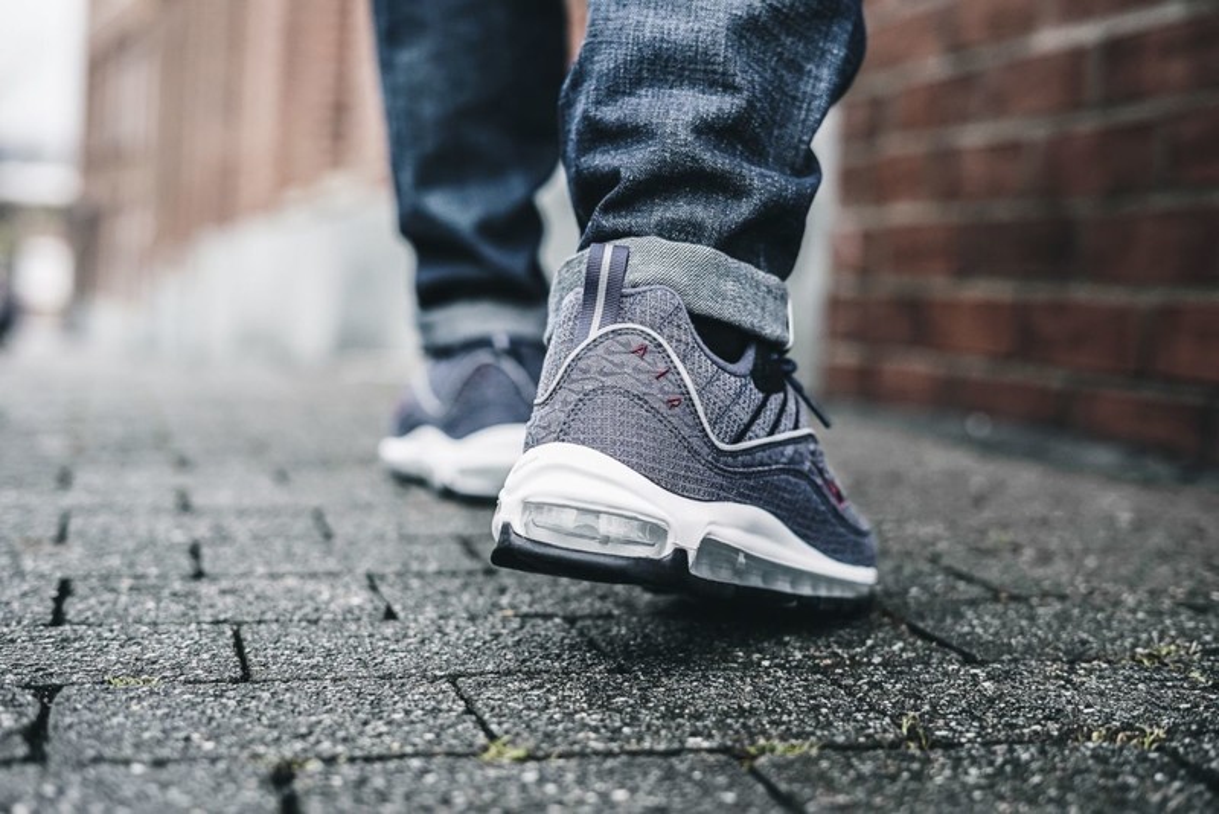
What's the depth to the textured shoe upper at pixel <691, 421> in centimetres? 82.3
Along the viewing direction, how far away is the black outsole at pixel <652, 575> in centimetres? 78.3
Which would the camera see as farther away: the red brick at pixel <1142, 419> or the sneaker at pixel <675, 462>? red brick
